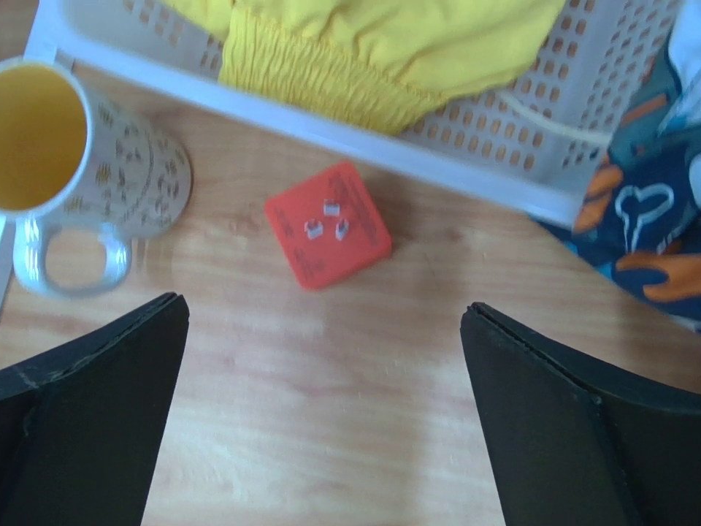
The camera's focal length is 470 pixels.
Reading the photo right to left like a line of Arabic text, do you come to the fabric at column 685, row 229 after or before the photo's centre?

before

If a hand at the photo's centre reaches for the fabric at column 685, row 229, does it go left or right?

right

